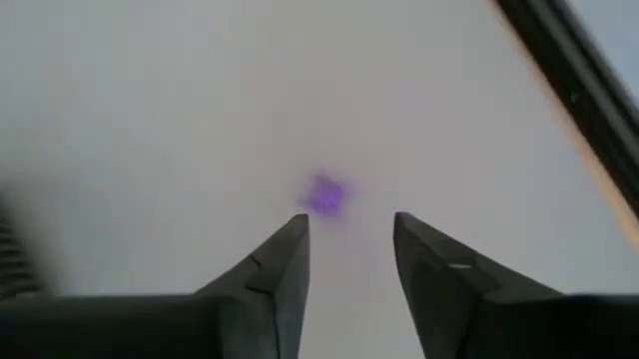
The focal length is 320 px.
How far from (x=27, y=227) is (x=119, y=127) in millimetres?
74

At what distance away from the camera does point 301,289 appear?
85mm

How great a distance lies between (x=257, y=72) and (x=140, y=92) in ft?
0.222

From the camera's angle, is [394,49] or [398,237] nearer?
[398,237]

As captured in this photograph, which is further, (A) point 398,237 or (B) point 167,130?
(B) point 167,130

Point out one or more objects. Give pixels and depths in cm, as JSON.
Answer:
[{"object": "single purple trinket", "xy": [324, 194], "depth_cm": 18.3}]

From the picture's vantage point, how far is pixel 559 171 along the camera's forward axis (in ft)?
0.609

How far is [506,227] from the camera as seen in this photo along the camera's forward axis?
0.183 metres

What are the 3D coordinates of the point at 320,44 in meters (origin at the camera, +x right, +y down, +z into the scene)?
(0.001, -0.077, 0.189)

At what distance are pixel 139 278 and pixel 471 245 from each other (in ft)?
0.610

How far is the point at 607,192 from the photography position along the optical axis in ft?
0.608

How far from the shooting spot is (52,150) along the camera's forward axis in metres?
0.181

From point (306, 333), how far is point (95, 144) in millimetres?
159

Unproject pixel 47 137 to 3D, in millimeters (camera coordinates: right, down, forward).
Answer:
(-153, -22, 181)

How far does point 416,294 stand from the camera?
8.5 centimetres

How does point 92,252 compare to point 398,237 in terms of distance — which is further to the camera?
point 92,252

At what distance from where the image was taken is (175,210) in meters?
0.180

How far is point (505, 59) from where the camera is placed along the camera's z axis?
7.49 inches
